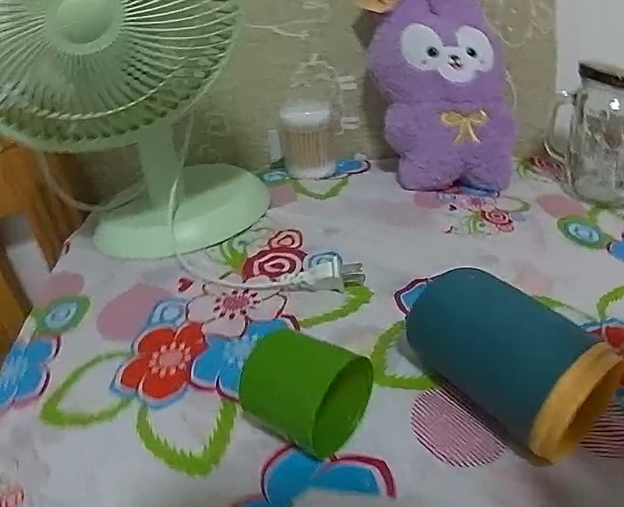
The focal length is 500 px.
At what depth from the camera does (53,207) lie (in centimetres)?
51.6

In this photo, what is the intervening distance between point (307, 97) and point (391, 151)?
0.378ft

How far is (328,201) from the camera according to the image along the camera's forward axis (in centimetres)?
47.9

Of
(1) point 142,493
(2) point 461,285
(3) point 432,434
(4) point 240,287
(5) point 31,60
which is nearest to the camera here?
(1) point 142,493

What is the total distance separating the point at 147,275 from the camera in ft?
1.289

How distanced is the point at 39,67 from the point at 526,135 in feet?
1.717

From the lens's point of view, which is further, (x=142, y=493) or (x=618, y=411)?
(x=618, y=411)

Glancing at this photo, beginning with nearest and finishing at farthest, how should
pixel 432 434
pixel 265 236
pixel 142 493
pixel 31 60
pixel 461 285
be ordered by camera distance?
1. pixel 142 493
2. pixel 432 434
3. pixel 461 285
4. pixel 31 60
5. pixel 265 236

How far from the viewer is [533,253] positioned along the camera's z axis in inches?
15.00

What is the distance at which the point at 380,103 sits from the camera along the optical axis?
545 millimetres

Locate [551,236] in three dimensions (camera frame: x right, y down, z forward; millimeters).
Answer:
(210, -25, 404)

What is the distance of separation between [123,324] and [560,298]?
0.317m

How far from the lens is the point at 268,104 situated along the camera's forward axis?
21.13 inches

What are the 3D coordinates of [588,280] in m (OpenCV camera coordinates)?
(0.216, 0.008, 0.347)

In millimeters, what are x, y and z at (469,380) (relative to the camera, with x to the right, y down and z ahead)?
(80, 60, 233)

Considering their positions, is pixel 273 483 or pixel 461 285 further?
pixel 461 285

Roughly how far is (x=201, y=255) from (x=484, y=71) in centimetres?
32.1

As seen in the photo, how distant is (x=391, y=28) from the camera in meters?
0.453

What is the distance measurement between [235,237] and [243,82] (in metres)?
0.198

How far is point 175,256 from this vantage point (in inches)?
16.26

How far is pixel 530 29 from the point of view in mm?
505

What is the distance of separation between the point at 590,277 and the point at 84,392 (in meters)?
0.379

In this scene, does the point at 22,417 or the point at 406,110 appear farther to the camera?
the point at 406,110
